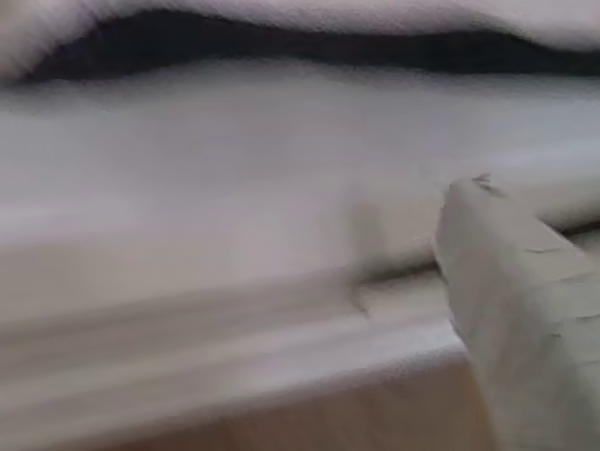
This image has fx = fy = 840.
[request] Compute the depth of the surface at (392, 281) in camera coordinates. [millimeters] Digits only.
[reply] 845
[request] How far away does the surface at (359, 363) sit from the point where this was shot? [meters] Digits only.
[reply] 0.810
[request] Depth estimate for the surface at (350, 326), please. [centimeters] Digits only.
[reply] 81.9
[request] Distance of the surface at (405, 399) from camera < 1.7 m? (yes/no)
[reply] yes
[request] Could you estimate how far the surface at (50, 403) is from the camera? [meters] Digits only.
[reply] 0.636
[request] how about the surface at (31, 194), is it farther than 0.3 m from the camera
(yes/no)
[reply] yes
